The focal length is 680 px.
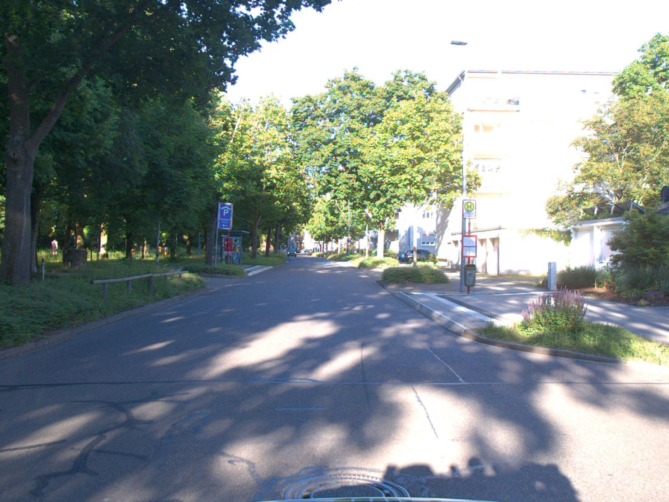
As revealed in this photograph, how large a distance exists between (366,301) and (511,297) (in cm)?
440

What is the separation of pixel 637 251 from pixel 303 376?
16.3m

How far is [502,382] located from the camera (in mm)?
7912

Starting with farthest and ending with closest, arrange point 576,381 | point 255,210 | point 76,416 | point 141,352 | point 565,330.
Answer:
1. point 255,210
2. point 565,330
3. point 141,352
4. point 576,381
5. point 76,416

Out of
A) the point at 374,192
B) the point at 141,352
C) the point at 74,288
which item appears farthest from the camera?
the point at 374,192

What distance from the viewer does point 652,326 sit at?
40.8ft

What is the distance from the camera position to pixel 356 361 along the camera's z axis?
910 centimetres

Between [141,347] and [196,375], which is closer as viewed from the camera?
[196,375]

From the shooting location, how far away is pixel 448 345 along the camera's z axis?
1078 cm

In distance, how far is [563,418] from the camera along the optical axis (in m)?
6.16

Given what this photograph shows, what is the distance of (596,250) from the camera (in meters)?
31.6

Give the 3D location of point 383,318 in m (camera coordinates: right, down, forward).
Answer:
(1.08, 1.42, 14.91)

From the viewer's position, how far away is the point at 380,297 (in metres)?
21.6

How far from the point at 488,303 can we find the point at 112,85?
10.3 meters

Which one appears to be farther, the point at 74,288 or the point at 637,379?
the point at 74,288

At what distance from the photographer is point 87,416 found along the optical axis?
6.28 meters

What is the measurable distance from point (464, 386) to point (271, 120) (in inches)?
1949

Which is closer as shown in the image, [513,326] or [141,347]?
[141,347]

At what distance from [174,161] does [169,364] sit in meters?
17.3

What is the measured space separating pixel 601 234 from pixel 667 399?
1033 inches

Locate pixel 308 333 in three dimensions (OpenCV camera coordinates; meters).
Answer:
(-0.46, 1.40, 12.04)

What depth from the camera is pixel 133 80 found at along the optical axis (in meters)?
14.4

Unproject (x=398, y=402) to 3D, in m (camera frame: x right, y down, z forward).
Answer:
(0.65, 1.46, 6.84)
